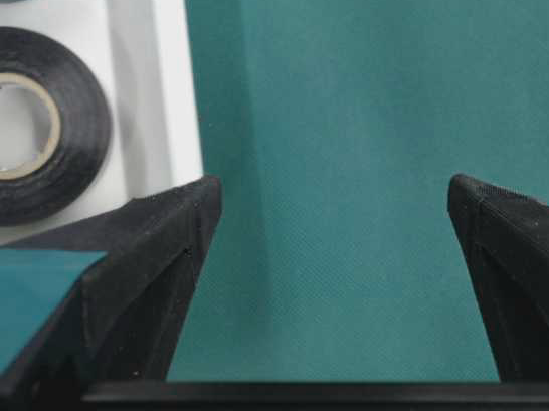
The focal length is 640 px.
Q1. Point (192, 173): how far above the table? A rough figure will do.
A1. 4cm

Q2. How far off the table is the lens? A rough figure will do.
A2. 24cm

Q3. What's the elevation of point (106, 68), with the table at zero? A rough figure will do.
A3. 0cm

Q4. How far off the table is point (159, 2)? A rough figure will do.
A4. 4cm

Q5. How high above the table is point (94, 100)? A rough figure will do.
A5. 2cm

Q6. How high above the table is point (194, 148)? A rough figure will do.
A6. 4cm

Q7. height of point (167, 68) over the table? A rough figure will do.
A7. 4cm

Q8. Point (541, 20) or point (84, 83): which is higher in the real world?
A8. point (84, 83)

